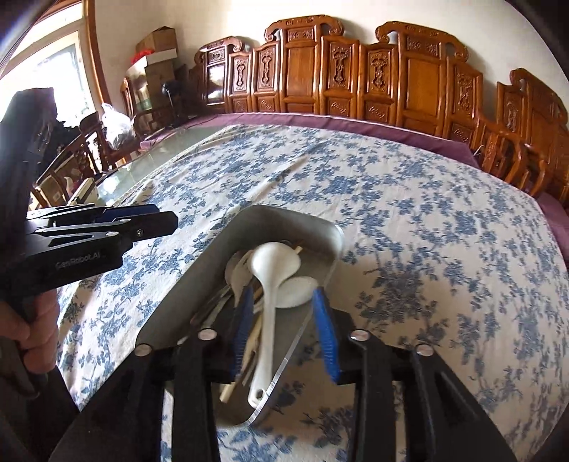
Q: Camera-to-spot at pixel (156, 168) range? In inches, please.
A: Roughly 20.7in.
Q: the depth at the white spoon at (270, 284)? In inches, please.
A: Roughly 7.8in.
Q: does the spot at pixel (369, 361) sit closer to the lens than the spot at pixel (170, 308) does
A: Yes.
Q: depth from camera for the spot at pixel (254, 382)
In inches, please.
A: Roughly 5.7in.
Q: How far apart, point to point, are the spot at pixel (170, 308) and the white spoon at (270, 284)? In inches, please.
A: Roughly 3.9in.
